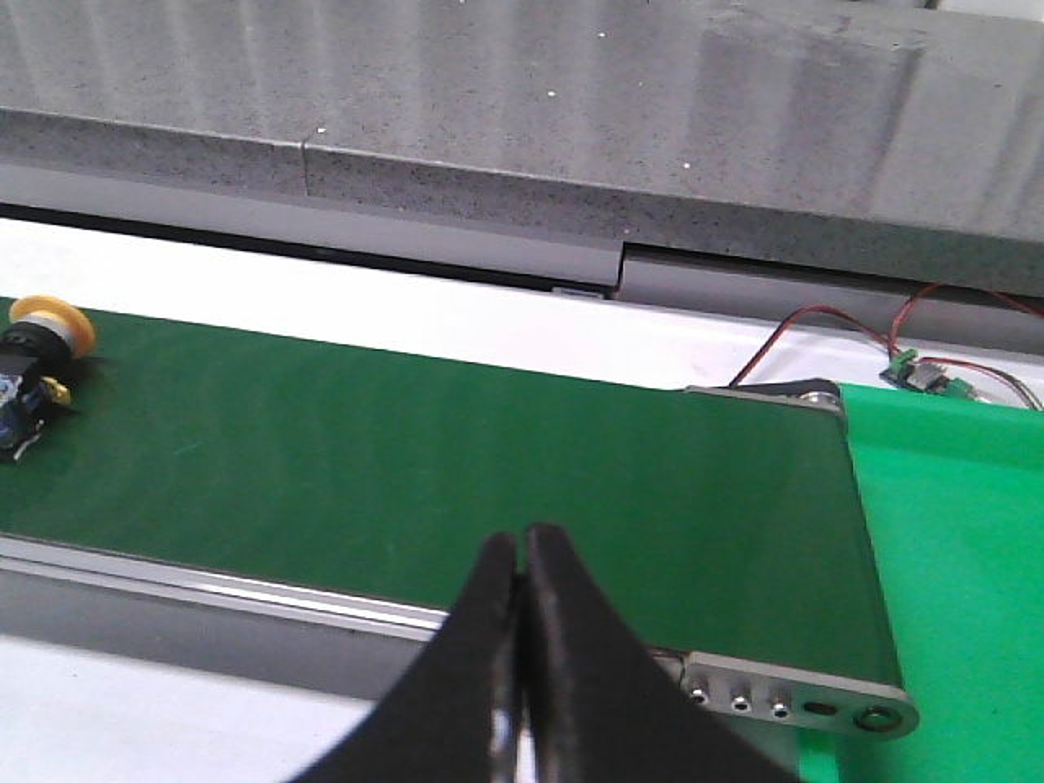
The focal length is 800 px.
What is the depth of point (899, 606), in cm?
38.6
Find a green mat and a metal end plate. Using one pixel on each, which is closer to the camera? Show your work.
Green mat: at (961, 537), depth ≈ 42.3 cm
Metal end plate: at (798, 700), depth ≈ 28.4 cm
Depths: 28.4 < 42.3
Closer to the camera: metal end plate
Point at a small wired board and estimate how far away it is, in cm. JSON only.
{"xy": [924, 374], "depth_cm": 52.2}
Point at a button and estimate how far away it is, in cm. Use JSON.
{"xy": [56, 318], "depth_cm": 37.8}
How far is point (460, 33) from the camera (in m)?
0.781
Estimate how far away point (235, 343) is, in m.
0.414
